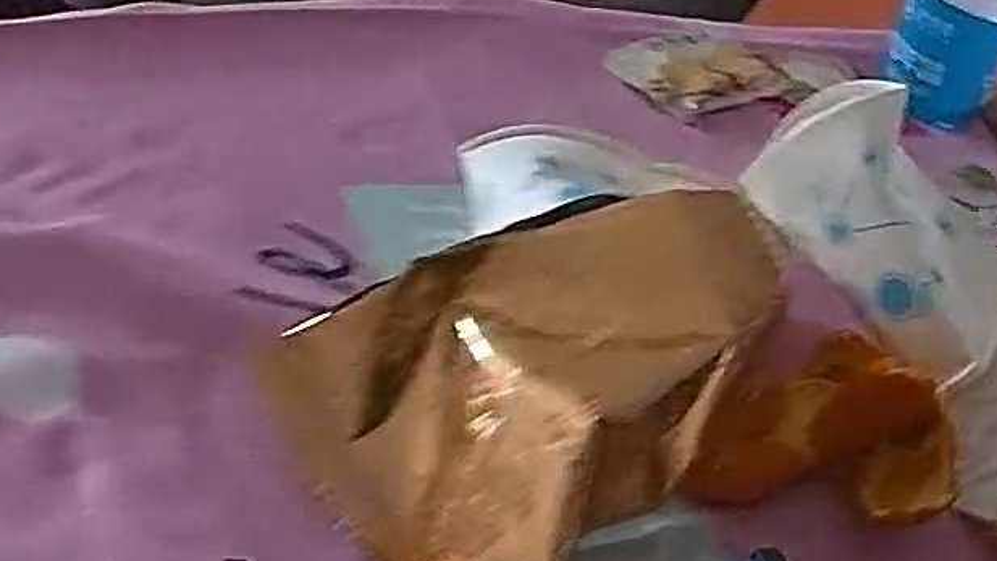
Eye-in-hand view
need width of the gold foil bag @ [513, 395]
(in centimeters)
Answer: 6.0 centimeters
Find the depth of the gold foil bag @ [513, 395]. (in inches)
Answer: 6.9 inches
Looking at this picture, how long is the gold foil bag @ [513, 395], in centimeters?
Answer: 10.0 centimeters
